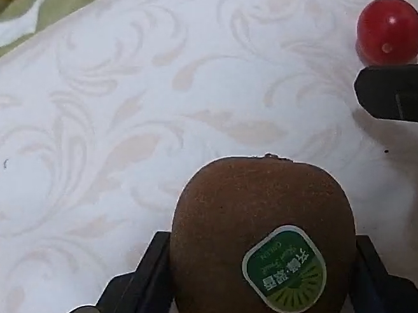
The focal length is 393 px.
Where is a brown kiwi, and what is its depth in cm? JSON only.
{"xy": [259, 262], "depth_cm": 8.8}
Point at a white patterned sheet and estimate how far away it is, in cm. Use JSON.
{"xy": [114, 70], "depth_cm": 16.1}
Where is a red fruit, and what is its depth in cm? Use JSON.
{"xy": [389, 29], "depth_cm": 14.6}
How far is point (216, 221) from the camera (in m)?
0.094
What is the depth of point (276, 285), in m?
0.087
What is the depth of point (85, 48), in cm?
16.6
